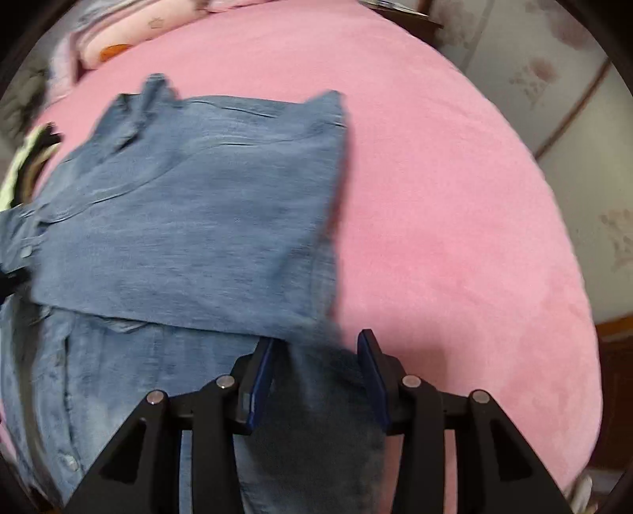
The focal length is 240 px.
Work out how far point (x=234, y=131) is from the camera's viewpoint. (Unit: millimetres) Roughly is fine. Answer: Roughly 175 mm
Could you work out the distance between point (x=234, y=131) and point (x=328, y=419) in millimetres? Roughly is fine. Answer: Roughly 223 mm
Does the camera see point (x=457, y=299) from a shorter distance than point (x=328, y=419)? Answer: Nope
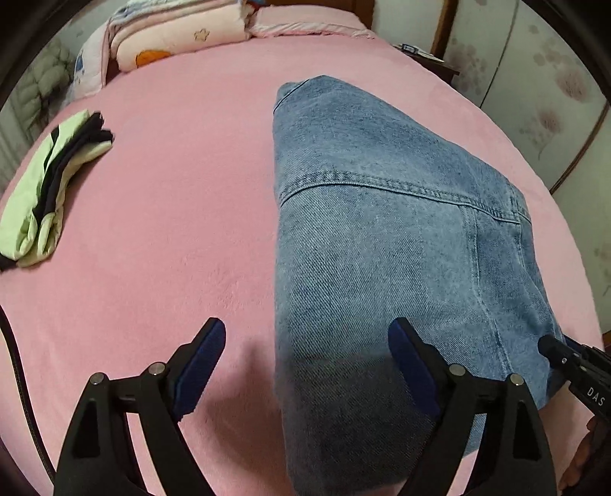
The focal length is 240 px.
Work out how far point (x=319, y=390) is from the camera's viewpoint. (Unit: millimetres) Roughly is fine. Answer: Roughly 97 mm
Could you work out the distance between point (x=290, y=390) and point (x=138, y=164) in millimetres? Roughly is fine. Answer: Roughly 290 mm
Does the camera see point (x=138, y=164) from a shorter distance than point (x=427, y=90)? Answer: Yep
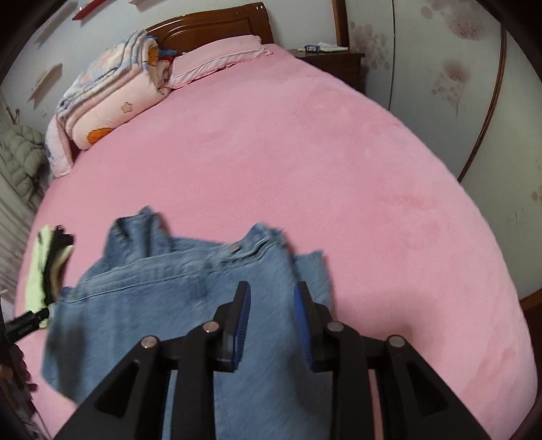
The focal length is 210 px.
Work out how far point (x=215, y=259) is from the camera's viewpoint. (Unit: millimetres) Roughly is fine. Answer: Roughly 254 mm
Could you work out the distance between point (x=248, y=204) and point (x=215, y=259) in millimetres? Roughly is fine. Answer: Roughly 98 mm
Does the camera see point (x=371, y=263) from a shorter distance than point (x=254, y=110)? Answer: Yep
